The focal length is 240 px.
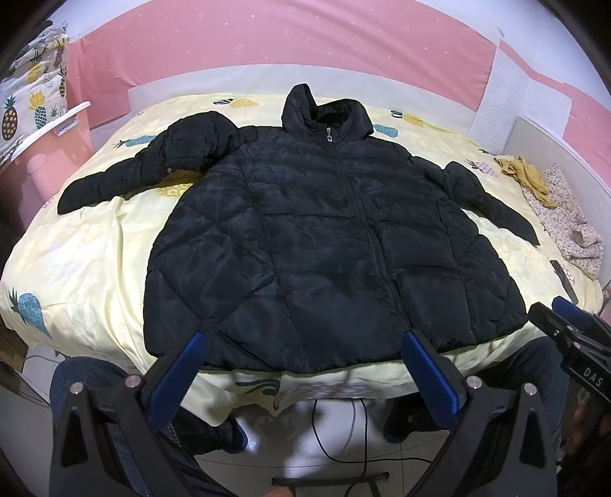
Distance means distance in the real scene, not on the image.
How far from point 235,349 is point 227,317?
1.10 inches

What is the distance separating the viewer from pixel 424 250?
0.263m

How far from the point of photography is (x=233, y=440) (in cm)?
40.9

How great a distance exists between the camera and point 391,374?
0.688ft

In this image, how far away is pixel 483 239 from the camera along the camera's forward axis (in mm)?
314

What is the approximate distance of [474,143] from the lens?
0.885 metres

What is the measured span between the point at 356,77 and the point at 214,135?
774 millimetres

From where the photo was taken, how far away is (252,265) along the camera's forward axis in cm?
22.9

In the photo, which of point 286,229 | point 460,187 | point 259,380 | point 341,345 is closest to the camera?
point 341,345

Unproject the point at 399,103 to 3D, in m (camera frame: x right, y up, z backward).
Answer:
(0.442, 0.722, -0.828)

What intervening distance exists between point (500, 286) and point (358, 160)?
35.2 cm

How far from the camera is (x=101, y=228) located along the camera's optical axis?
26.7cm

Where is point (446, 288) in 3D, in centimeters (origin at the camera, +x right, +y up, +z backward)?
(16.2, -3.0, -22.8)

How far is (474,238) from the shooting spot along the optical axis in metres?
0.309

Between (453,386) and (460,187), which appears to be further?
(460,187)

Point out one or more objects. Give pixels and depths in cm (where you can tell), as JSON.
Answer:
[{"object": "jacket", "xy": [325, 244], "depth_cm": 25.8}, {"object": "wall", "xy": [267, 41]}, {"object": "bed", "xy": [96, 268]}]

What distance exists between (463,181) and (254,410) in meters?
0.734

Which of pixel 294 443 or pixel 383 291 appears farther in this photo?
pixel 294 443
